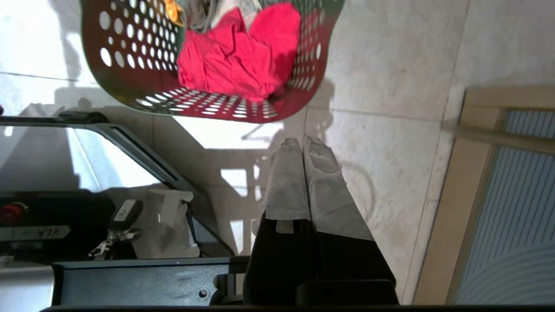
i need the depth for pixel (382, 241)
73.7 centimetres.
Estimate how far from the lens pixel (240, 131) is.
62.8 centimetres.
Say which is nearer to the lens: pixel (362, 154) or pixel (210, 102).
Pixel (210, 102).
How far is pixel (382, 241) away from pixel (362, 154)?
24.7 centimetres.
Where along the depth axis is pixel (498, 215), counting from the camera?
55.2 centimetres.
